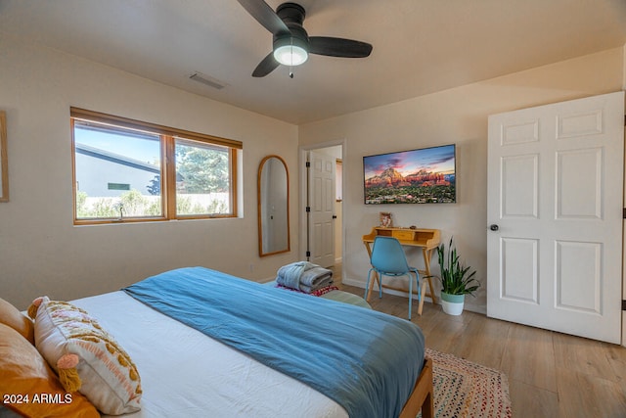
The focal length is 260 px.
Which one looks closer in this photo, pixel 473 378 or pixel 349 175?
pixel 473 378

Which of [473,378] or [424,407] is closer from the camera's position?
[424,407]

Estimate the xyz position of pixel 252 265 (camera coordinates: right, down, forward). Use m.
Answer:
(-0.84, 0.79, 3.67)

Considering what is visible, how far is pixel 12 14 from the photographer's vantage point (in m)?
1.77

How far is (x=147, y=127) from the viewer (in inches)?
106

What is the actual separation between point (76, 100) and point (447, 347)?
3751 millimetres

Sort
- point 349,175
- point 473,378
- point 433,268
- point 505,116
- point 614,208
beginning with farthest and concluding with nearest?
point 349,175 > point 433,268 > point 505,116 > point 614,208 > point 473,378

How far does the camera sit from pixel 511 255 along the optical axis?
2539mm

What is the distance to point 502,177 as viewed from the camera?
8.45ft

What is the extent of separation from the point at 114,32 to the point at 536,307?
418 centimetres

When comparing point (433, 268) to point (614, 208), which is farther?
point (433, 268)

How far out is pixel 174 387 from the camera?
0.86 m

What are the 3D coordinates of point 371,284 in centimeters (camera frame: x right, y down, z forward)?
(71, 92, 322)

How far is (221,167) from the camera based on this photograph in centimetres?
351

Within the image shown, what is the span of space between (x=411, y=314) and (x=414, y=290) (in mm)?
515

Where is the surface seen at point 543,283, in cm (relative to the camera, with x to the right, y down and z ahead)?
(208, 67, 238)

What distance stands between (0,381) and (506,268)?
10.7 ft

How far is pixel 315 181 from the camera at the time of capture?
452 centimetres

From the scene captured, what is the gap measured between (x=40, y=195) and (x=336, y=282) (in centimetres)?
340

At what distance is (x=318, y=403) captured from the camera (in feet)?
2.52

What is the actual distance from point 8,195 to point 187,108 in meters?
1.69

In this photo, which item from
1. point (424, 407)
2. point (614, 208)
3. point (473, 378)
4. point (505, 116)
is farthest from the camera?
point (505, 116)

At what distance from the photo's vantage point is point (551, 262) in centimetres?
235
